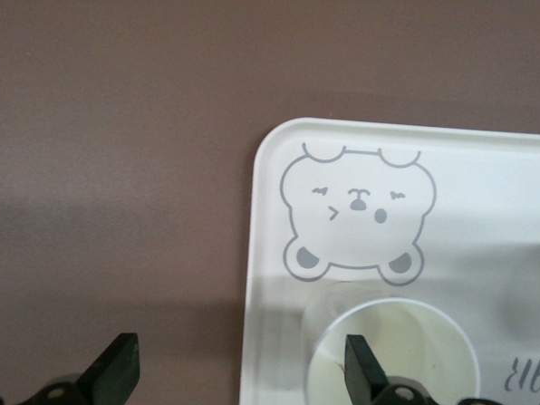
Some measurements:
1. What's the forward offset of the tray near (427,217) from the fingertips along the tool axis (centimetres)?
7.5 centimetres
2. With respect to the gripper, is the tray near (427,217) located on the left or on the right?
Right
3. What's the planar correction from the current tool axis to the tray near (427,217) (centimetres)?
Right by 11.9 centimetres; up by 5.8 centimetres
